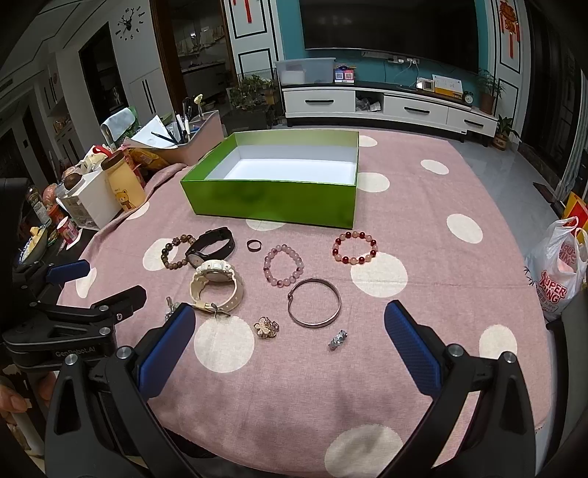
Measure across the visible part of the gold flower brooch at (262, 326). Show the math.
Real size ≈ 2.5 cm
Opposite edges: (255, 323), (276, 334)
Size in pixels = √((276 - 255)² + (334 - 323)²) = 24 px
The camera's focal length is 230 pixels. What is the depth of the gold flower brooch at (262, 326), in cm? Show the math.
Distance = focal length · real size / size in pixels = 230 · 2.5 / 24 = 24.0 cm
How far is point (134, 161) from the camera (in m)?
0.480
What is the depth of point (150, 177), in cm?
54.7
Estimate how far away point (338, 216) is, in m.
0.304
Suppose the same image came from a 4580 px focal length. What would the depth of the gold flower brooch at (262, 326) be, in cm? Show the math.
Distance = focal length · real size / size in pixels = 4580 · 2.5 / 24 = 477.1 cm
